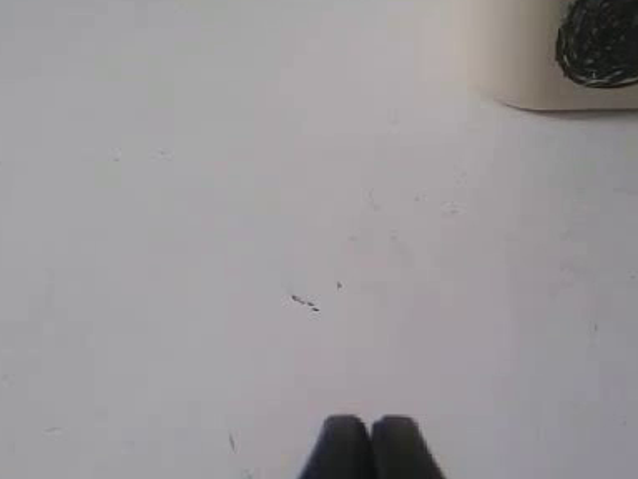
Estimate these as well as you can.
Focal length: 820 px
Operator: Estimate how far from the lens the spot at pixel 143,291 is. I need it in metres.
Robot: The depth is 0.327 m.
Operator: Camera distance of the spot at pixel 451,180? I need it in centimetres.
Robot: Looks like 37.9 cm.
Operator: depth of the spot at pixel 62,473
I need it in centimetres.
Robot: 26.2 cm or so.
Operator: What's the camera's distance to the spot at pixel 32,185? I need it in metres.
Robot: I'd estimate 0.385 m.
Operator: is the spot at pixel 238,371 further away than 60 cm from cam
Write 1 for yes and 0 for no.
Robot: 0
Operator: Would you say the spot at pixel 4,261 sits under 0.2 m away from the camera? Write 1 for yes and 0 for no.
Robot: 0
